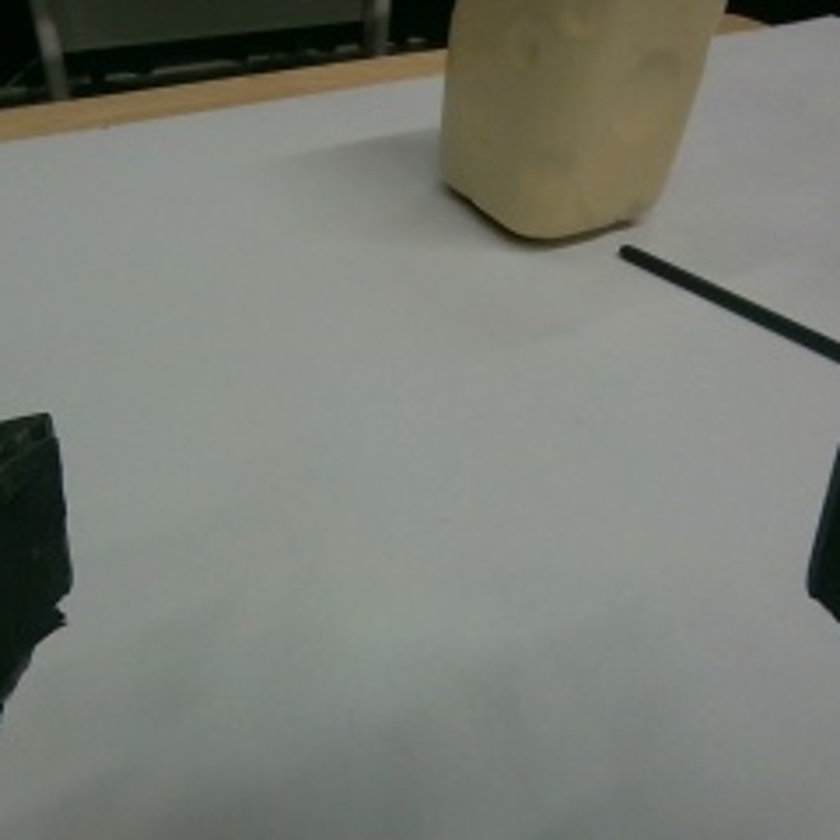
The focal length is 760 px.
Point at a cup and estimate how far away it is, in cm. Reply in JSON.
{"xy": [572, 106], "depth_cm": 27.8}
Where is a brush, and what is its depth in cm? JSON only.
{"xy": [820, 341], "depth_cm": 28.4}
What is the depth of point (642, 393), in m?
0.258
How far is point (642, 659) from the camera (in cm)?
18.5
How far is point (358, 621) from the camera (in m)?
0.188
